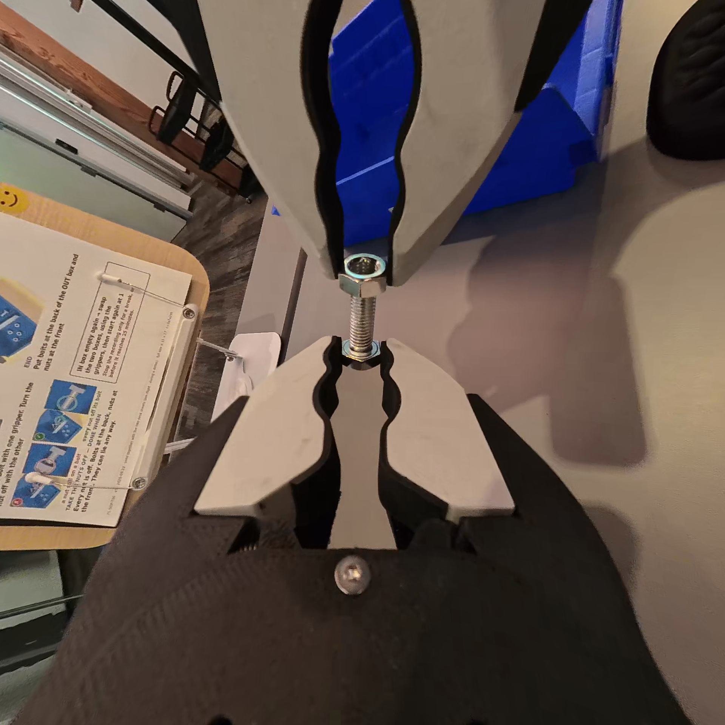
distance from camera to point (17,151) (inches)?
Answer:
roughly 111.7 in
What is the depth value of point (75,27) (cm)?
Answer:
roughly 326.6 cm
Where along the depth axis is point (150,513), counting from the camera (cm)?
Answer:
roughly 6.3 cm
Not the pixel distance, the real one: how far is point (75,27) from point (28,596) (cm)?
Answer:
roughly 607.7 cm
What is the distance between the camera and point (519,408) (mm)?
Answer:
roughly 230 mm
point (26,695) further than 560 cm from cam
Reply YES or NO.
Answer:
NO
